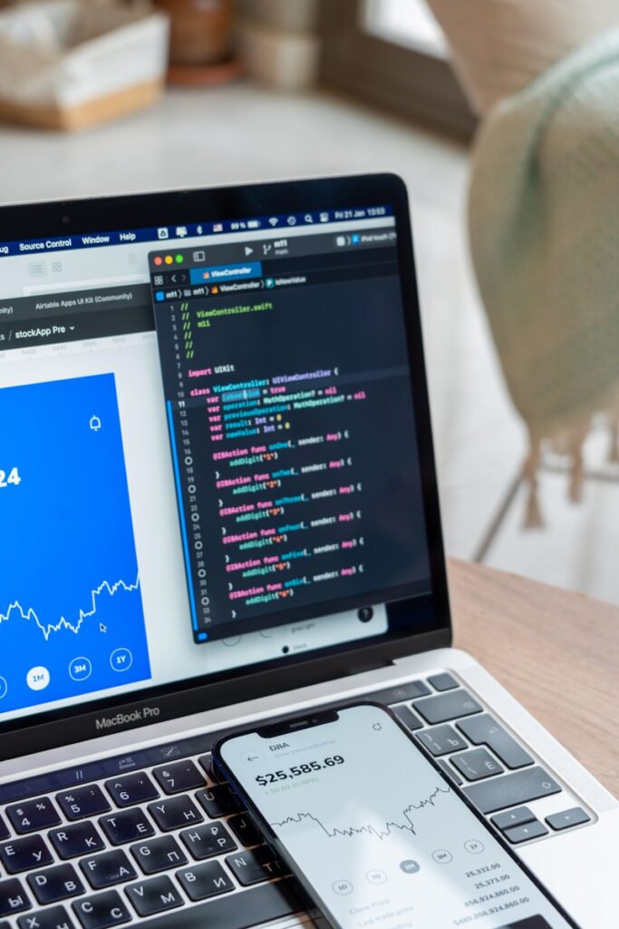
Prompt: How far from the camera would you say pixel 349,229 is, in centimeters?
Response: roughly 75.7 cm

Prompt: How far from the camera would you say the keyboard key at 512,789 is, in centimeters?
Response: roughly 70.1 cm

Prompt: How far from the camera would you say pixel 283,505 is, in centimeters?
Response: roughly 74.9 cm

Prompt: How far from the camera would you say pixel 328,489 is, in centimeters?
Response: roughly 75.5 cm

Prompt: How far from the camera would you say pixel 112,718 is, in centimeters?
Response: roughly 72.3 cm

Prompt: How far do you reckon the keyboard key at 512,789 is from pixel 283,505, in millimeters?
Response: roughly 148 mm

